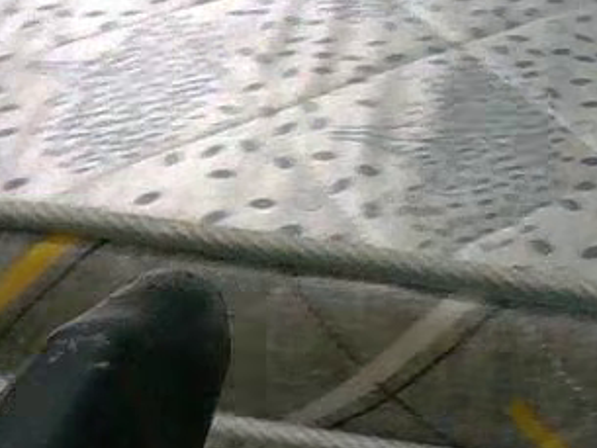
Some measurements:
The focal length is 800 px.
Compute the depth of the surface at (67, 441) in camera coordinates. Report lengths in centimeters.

6.5 centimeters

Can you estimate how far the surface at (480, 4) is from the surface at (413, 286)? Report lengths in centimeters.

18.0 centimeters

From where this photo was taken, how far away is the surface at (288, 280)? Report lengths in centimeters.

27.1 centimeters

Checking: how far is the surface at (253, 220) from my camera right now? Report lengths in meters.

0.284 meters

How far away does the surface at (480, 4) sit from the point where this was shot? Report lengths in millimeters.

378 millimeters

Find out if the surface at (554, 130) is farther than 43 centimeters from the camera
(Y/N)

N

